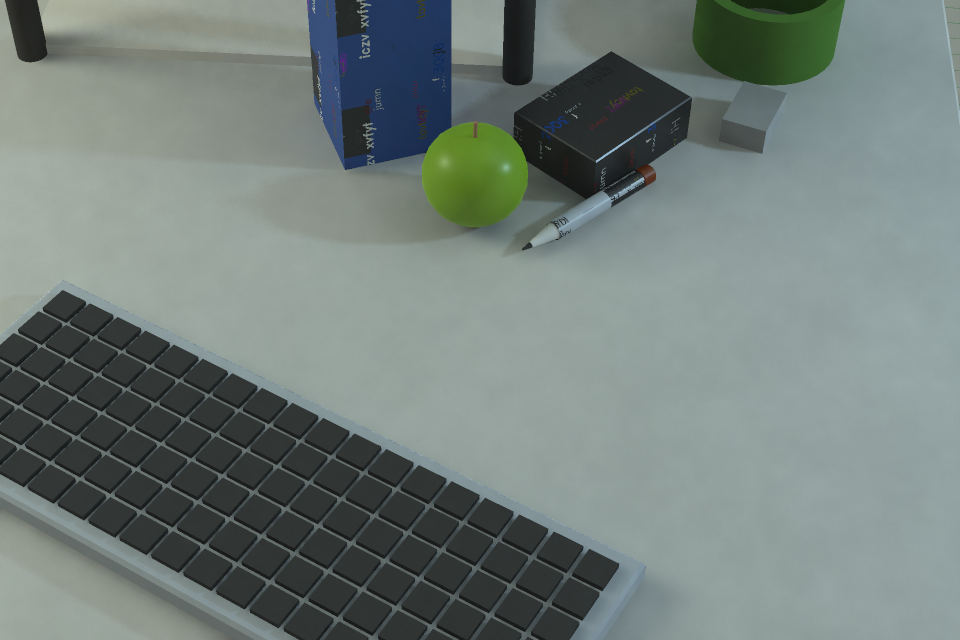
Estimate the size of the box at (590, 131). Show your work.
Physical span ≈ 9.5 cm
Endpoints: (536, 166), (667, 83)
Span in the image = √((667 − 536)² + (166 − 83)²) = 155 px
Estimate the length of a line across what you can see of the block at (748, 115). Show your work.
Physical span ≈ 3.1 cm
Endpoints: (728, 109), (777, 124)
Span in the image = √((777 − 728)² + (124 − 109)²) = 51 px
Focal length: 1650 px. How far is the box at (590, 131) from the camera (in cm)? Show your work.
Depth = focal length × physical span ÷ span in the image = 1650 × 9.5 ÷ 155 = 101.1 cm
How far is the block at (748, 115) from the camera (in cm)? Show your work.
Depth = focal length × physical span ÷ span in the image = 1650 × 3.1 ÷ 51 = 100.3 cm
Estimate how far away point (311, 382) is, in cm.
86.5
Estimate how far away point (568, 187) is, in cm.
97.5
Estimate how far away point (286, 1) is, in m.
1.093
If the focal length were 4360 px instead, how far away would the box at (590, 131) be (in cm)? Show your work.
Depth = focal length × physical span ÷ span in the image = 4360 × 9.5 ÷ 155 = 267.2 cm
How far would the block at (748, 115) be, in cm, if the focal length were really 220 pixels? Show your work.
Depth = focal length × physical span ÷ span in the image = 220 × 3.1 ÷ 51 = 13.4 cm
